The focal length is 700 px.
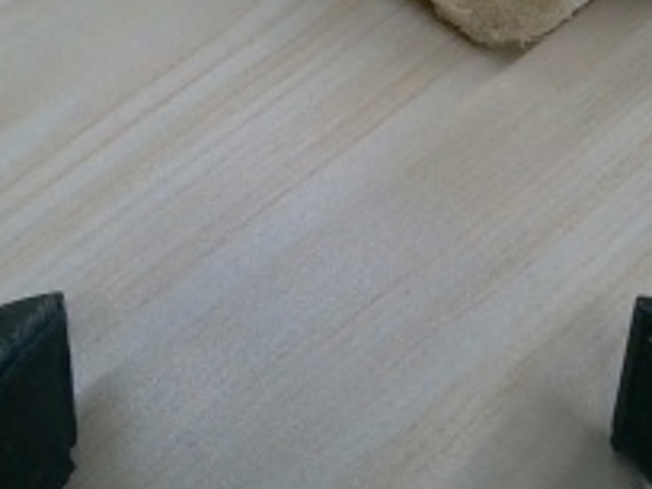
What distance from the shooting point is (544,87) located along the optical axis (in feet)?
0.476

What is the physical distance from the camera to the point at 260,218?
125mm

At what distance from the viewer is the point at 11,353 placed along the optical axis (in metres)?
0.072

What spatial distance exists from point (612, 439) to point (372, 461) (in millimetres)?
37

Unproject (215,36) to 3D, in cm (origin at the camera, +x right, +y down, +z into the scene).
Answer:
(-2.3, -4.3, 14.8)

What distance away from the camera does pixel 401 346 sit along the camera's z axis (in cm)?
11.4

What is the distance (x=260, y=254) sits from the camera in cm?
12.2

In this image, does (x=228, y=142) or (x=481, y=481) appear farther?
(x=228, y=142)

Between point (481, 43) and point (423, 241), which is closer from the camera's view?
point (423, 241)

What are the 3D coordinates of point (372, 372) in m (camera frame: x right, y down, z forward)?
(0.007, 0.021, 0.112)

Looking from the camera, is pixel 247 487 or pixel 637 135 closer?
pixel 247 487

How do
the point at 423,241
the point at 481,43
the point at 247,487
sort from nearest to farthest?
the point at 247,487 → the point at 423,241 → the point at 481,43

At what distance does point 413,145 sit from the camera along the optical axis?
0.446 ft

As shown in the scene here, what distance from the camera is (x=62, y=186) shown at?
4.99 inches

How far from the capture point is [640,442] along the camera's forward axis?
0.100 meters

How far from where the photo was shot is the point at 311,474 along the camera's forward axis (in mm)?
103

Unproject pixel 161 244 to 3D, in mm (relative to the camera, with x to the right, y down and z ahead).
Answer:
(-29, 0, 122)

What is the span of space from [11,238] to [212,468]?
5.5cm

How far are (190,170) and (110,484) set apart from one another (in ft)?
0.191

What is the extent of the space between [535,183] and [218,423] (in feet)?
0.239

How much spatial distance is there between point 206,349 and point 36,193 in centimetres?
4.5

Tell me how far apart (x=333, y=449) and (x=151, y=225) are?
2.01 inches

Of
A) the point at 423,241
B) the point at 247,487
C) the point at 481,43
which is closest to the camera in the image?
the point at 247,487
